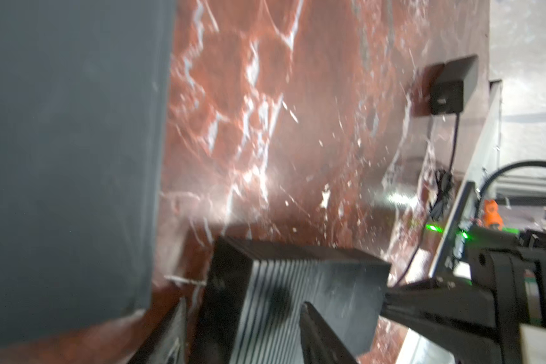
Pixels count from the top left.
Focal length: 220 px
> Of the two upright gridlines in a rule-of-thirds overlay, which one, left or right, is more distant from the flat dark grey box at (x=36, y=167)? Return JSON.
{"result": "right"}
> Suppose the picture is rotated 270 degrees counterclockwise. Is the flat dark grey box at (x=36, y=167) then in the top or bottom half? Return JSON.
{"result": "top"}
